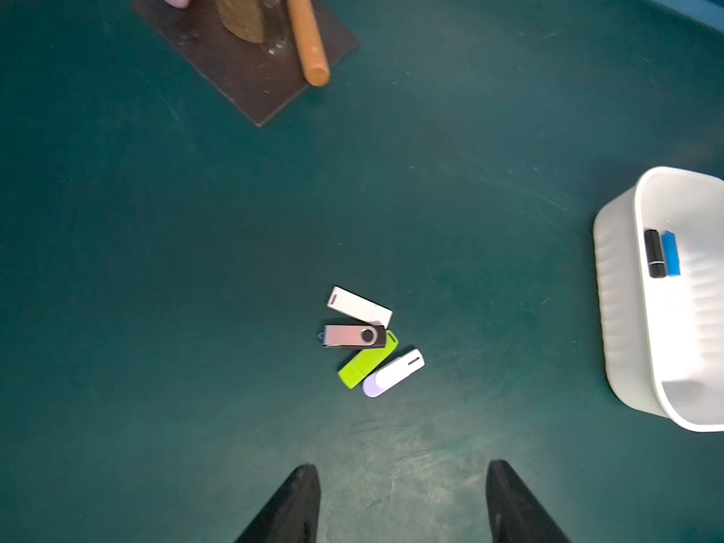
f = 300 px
Q1. What is the depth value of the brown plate @ (257, 90)?
A1. 27.6 cm.

Q2. Should the TCP slide left or right to align with the brown plate @ (257, 90)?
A2. Left.

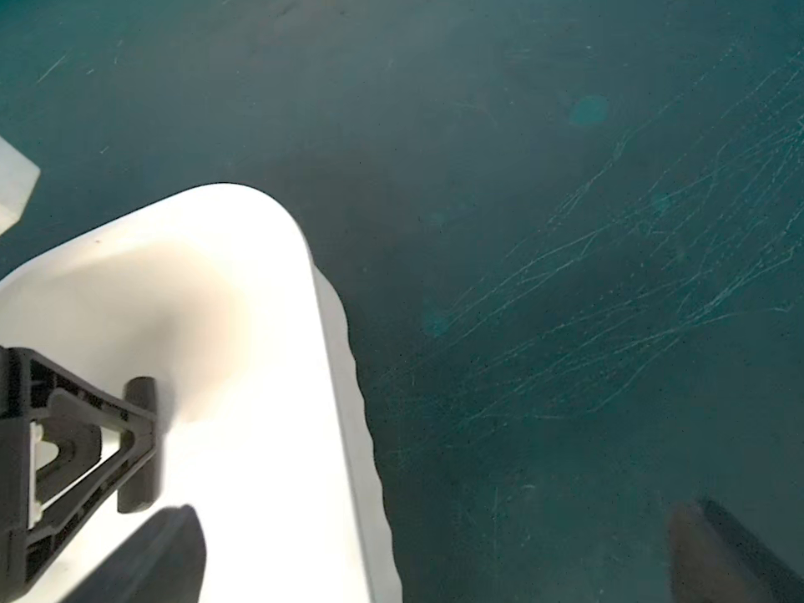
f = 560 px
Q3. What is the depth value of the storage box @ (246, 272)?
A3. 25.9 cm.

Q4. Should the TCP slide left or right to align with the storage box @ (246, 272)?
A4. Left.

